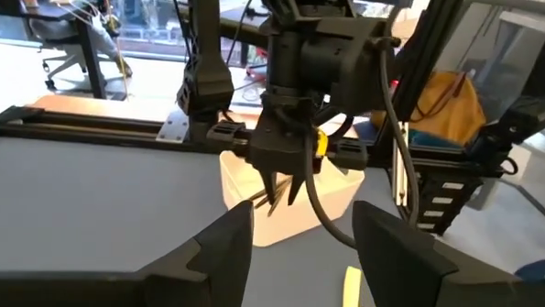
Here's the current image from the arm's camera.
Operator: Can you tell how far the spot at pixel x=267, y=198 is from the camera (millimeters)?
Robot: The spot at pixel x=267, y=198 sits about 348 mm away.
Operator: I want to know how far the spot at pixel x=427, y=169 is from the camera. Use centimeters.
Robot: 60.6 cm.
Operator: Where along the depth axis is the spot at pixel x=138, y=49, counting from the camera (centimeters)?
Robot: I'd estimate 312.3 cm.
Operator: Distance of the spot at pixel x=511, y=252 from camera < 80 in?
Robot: yes
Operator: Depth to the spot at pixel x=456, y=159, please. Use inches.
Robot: Maybe 25.1 in.
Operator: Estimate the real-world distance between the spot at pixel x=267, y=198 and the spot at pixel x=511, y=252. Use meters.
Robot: 1.742 m or so.
